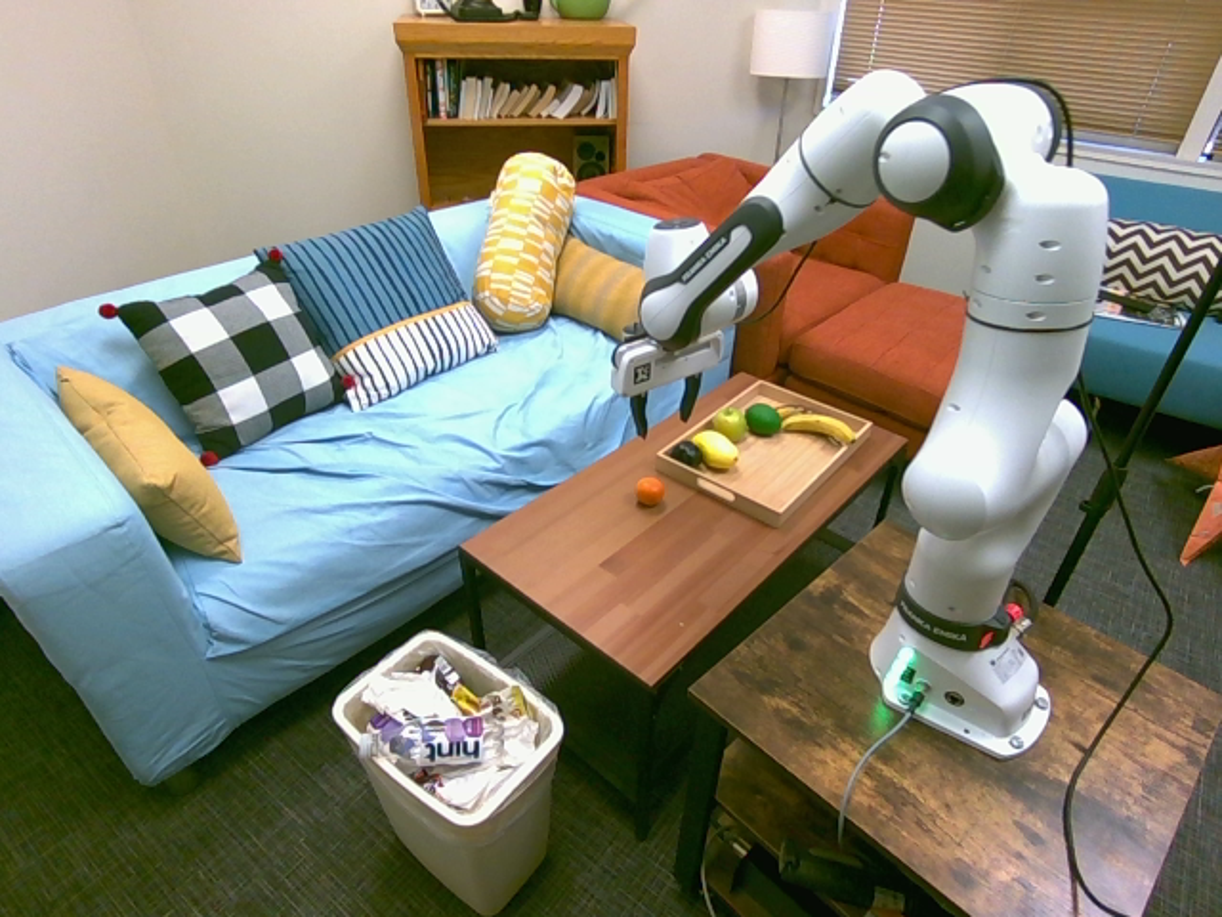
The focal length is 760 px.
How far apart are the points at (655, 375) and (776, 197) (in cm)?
38.6
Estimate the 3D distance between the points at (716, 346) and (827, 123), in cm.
47.3
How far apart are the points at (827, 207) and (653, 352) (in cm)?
38.2
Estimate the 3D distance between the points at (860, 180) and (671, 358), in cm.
44.4
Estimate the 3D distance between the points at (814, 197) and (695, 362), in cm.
41.7
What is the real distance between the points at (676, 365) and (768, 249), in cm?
34.4
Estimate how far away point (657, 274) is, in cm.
108.0
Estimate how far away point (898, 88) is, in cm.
74.7
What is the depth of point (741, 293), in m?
1.03
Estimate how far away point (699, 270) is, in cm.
92.5
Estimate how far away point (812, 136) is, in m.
0.80
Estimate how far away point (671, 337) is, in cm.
99.0
